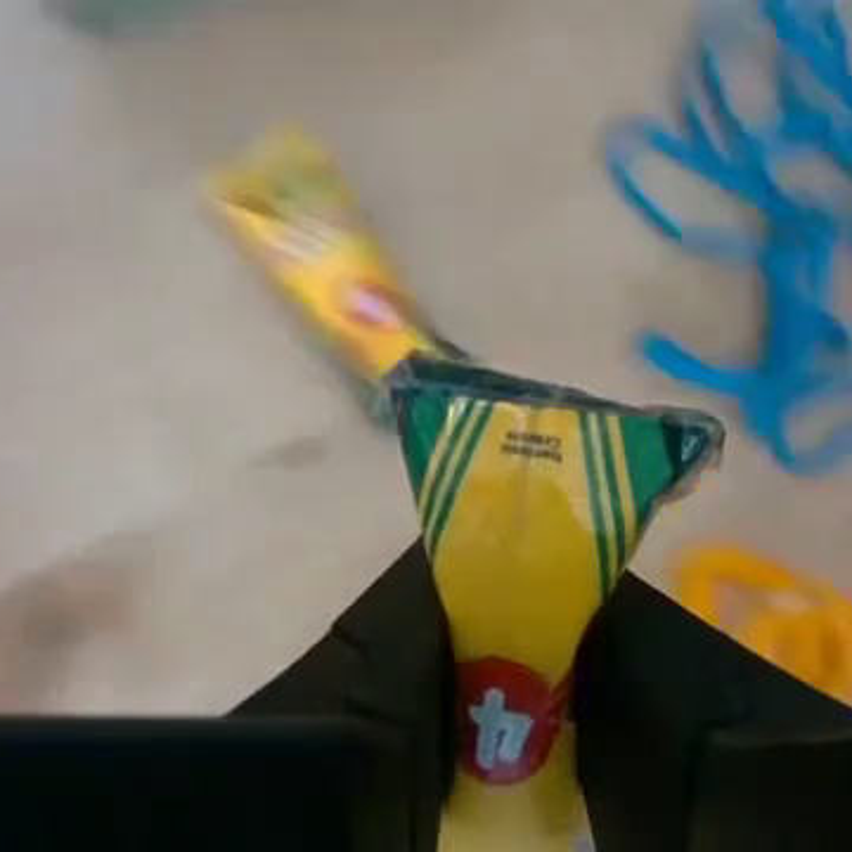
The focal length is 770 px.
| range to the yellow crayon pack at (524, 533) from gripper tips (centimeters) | 3.6 |
